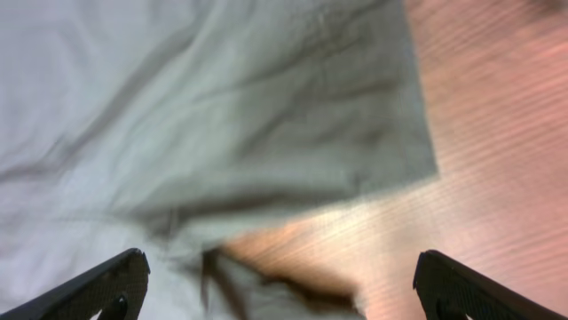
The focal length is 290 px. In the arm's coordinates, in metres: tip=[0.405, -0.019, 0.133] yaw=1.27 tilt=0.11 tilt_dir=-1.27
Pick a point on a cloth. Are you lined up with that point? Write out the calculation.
Cloth: at (206, 116)
Where the gripper would land: (300, 117)
Error right in the picture ≈ -0.073 m
Error up in the picture ≈ -0.003 m
Picture right, in the arm's axes = (cos(yaw), sin(yaw)) = (cos(1.27), sin(1.27)) = (0.296, 0.955)
Picture up, in the arm's axes = (-sin(yaw), cos(yaw)) = (-0.955, 0.296)
Move = error right × picture right + error up × picture up = -0.073 × (0.296, 0.955) + (-0.003) × (-0.955, 0.296) = (-0.019, -0.071) m
Goal = tip + move = (0.405, -0.019) + (-0.019, -0.071) = (0.386, -0.090) m
Length of the move = √((-0.019)² + (-0.071)²) = 0.073 m
Lined up (within 0.02 m)? 0.073 ≥ 0.02, so no
